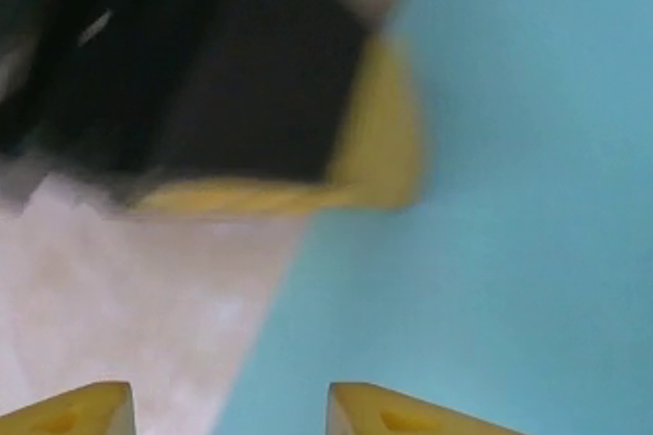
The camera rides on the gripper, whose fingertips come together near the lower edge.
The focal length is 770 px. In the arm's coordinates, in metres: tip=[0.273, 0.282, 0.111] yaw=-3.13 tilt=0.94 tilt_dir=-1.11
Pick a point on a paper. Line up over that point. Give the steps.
Paper: at (622, 22)
Where the gripper would land: (458, 423)
Offset right in the picture ≈ 0.049 m
Offset up in the picture ≈ 0.090 m
Picture right, in the arm's axes = (cos(yaw), sin(yaw)) = (cos(-3.13), sin(-3.13)) = (-1.000, -0.012)
Picture up, in the arm's axes = (-sin(yaw), cos(yaw)) = (0.012, -1.000)
Move = offset right × picture right + offset up × picture up = 0.049 × (-1.000, -0.012) + 0.090 × (0.012, -1.000) = (-0.048, -0.091) m
Target = tip + move = (0.273, 0.282) + (-0.048, -0.091) = (0.225, 0.191) m
Length of the move = √((-0.048)² + (-0.091)²) = 0.103 m
Already lined up (within 0.02 m)? 0.103 ≥ 0.02, so no
